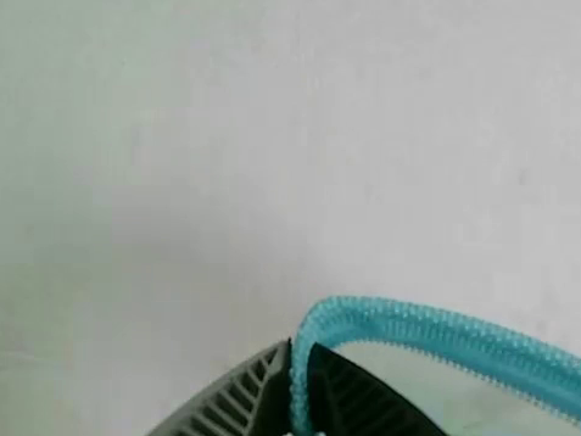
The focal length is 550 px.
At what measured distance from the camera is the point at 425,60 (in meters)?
0.293

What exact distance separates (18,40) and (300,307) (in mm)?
219

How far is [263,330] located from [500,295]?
0.121 meters

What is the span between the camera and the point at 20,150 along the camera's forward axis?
0.316 m

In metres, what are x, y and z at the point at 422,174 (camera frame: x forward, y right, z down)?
(0.284, 0.068, -0.023)

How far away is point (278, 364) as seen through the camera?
0.120 metres

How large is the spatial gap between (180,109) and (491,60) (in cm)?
16.7

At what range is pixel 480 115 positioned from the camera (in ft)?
0.934

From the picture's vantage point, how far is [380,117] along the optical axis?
291 millimetres

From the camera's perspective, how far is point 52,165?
1.024ft

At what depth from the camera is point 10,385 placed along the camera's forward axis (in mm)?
296

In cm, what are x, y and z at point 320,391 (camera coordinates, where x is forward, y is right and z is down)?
(11.6, 0.6, 3.7)

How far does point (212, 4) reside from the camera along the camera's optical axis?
0.315 m

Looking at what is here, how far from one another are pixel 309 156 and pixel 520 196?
4.36 inches

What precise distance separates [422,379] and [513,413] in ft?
0.156

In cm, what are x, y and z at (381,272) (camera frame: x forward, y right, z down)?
(27.9, 4.7, 2.8)

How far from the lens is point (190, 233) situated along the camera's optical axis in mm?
295

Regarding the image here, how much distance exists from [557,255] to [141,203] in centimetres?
21.7
